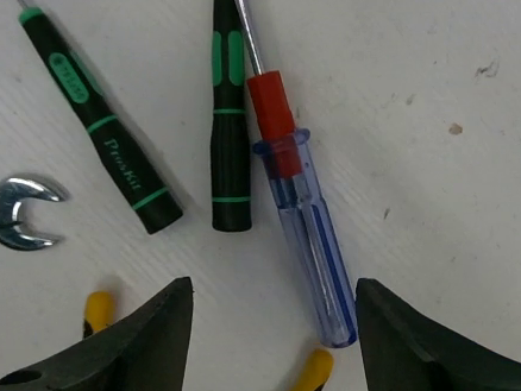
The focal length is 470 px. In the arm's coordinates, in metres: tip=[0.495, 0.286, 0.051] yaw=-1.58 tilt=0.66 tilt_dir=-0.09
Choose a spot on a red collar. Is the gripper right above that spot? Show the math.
Red collar: pixel (271, 106)
Spot straight below the gripper: (263, 243)
Error right in the picture ≈ 0.002 m
Error up in the picture ≈ 0.058 m
Picture right, in the arm's axes = (cos(yaw), sin(yaw)) = (cos(-1.58), sin(-1.58)) = (-0.009, -1.000)
Picture up, in the arm's axes = (-sin(yaw), cos(yaw)) = (1.000, -0.009)
Move = error right × picture right + error up × picture up = 0.002 × (-0.009, -1.000) + 0.058 × (1.000, -0.009) = (0.058, -0.003) m
Target = tip + move = (0.495, 0.286) + (0.058, -0.003) = (0.553, 0.283) m
Length of the move = √(0.058² + (-0.003)²) = 0.058 m
Lined up (within 0.02 m)? 0.058 ≥ 0.02, so no
